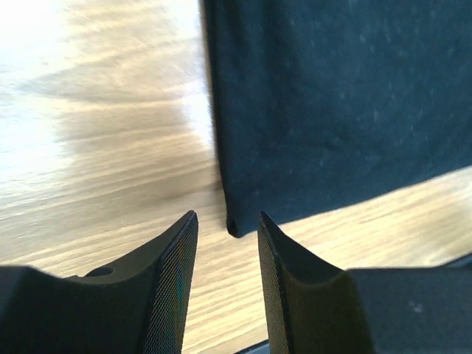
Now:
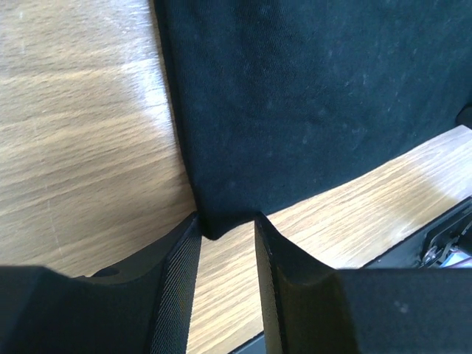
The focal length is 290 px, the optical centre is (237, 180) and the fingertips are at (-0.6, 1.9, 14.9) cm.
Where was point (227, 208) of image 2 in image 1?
[251, 213]
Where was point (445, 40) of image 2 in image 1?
[464, 82]
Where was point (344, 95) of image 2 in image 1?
[356, 128]
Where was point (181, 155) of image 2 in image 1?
[218, 166]
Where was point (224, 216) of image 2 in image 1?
[248, 219]
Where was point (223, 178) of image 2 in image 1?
[250, 187]
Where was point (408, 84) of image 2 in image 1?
[424, 120]
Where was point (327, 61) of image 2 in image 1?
[339, 101]
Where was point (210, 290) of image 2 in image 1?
[233, 284]
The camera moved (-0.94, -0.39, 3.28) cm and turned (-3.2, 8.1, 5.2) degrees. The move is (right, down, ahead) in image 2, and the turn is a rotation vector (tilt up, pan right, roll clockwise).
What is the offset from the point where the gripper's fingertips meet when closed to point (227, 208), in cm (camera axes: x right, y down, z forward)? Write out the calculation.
In image 1: (251, 213)
Lens distortion: small, but there's too little parallax to triangulate reliably
Estimated depth ≈ 15.2 cm
Right of the camera = (x − centre x) × depth / focal length = (227 − 237) × 15.2 / 290 = -0.5 cm
Down from the camera = (y − centre y) × depth / focal length = (208 − 180) × 15.2 / 290 = 1.5 cm
Offset = (right, down, depth) − fingertips = (-0.5, 1.5, 15.2) − (-0.6, 1.9, 14.9) = (0.1, -0.4, 0.3) cm
Would closing now pinch that exact spot? yes
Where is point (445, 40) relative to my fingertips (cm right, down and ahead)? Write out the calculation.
In image 1: (464, 82)
Lens distortion: small
Without the rotation = (464, 82) rotated by (3.2, -8.1, -5.2) degrees = (399, 56)
Parallax in x = 399 − 445 = -46 px
Pixels from centre = 399 − 237 = 162 px
Depth = (focal length × move right − pixels from centre × move ahead) / parallax = (290 × (-0.94) − 162 × 3.28) / (-46) = (-272.6 − 531.36) / (-46) = -803.96 / (-46) = 17.5 cm
Right of the camera ≈ 12.7 cm
Down from the camera ≈ -8.6 cm
Offset = (right, down, depth) − fingertips = (12.7, -8.6, 17.5) − (-0.6, 1.9, 14.9) = (13.3, -10.5, 2.6) cm
Would closing now pinch that exact spot? no
